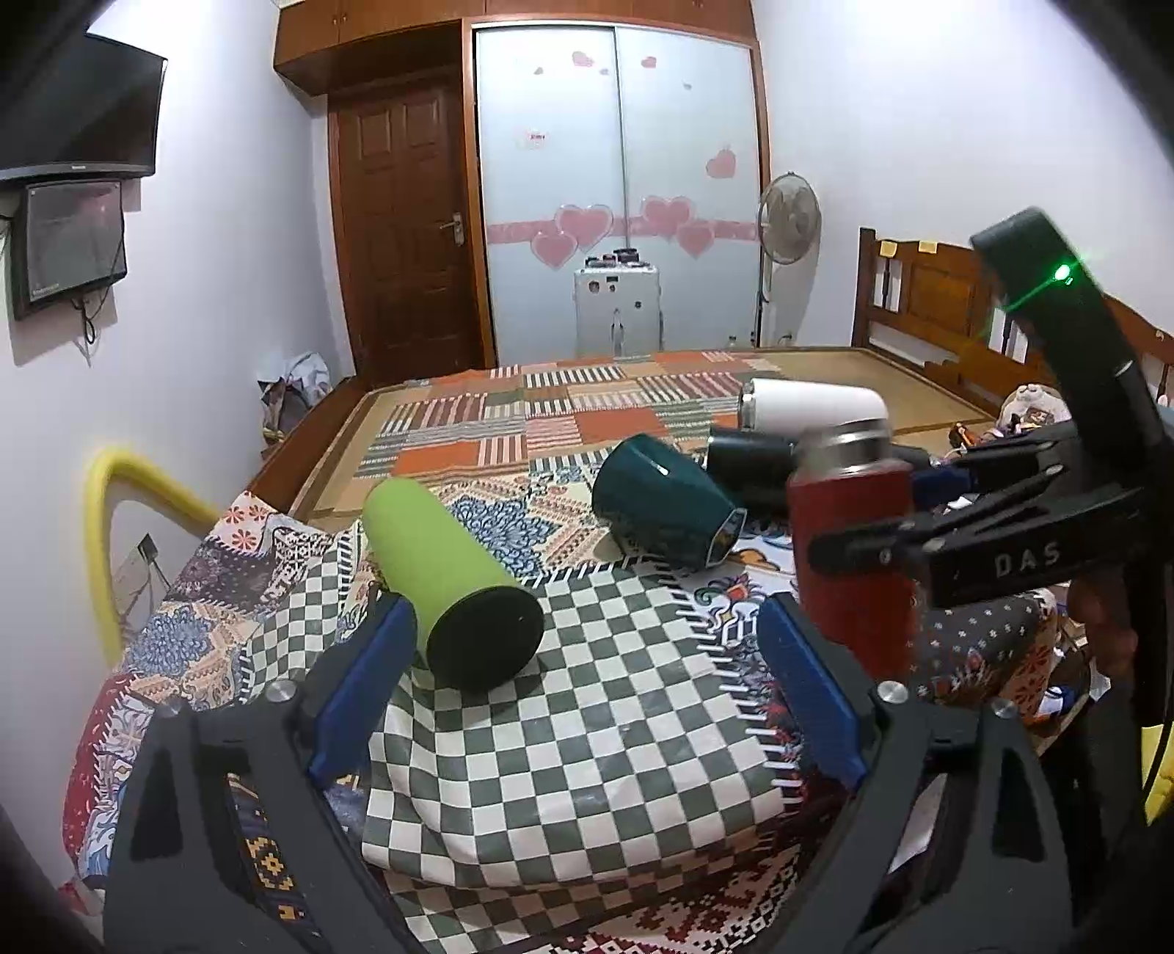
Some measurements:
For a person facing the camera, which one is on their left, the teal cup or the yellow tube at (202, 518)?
the teal cup
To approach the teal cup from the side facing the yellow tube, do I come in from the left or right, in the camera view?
left
